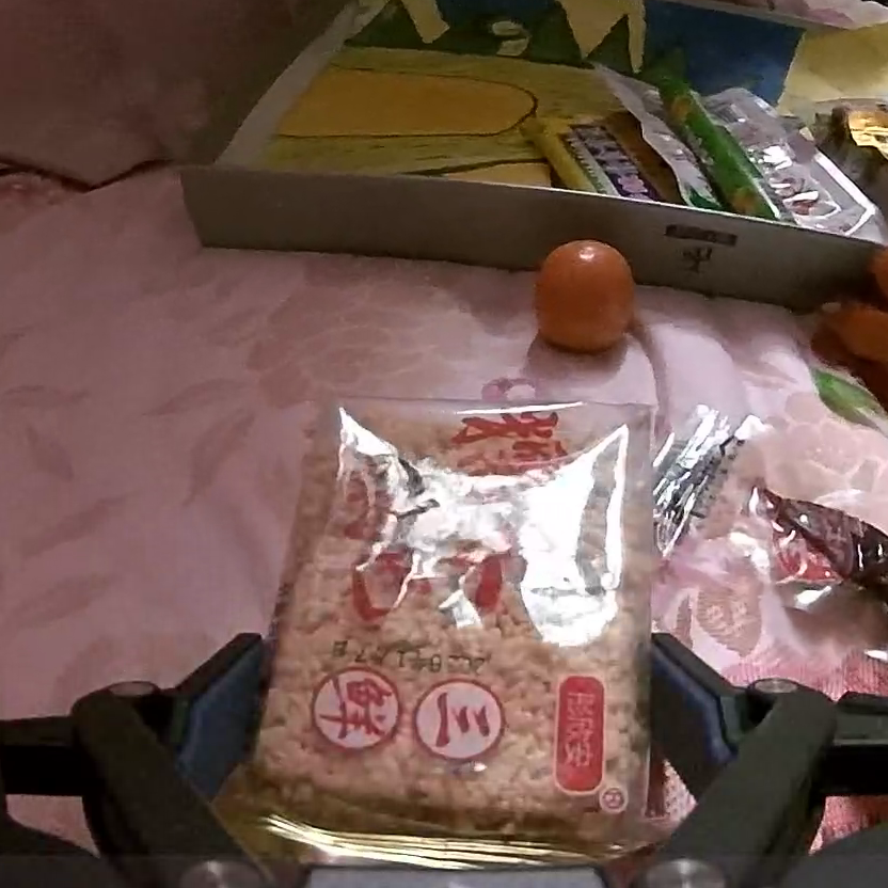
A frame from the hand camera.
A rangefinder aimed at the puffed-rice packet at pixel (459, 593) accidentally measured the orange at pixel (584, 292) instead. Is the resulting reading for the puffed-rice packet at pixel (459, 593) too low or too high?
Too high
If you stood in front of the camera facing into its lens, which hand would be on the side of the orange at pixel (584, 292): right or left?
Left
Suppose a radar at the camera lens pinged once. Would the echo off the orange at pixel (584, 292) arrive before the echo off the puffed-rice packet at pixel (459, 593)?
No
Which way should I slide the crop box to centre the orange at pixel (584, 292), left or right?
Right
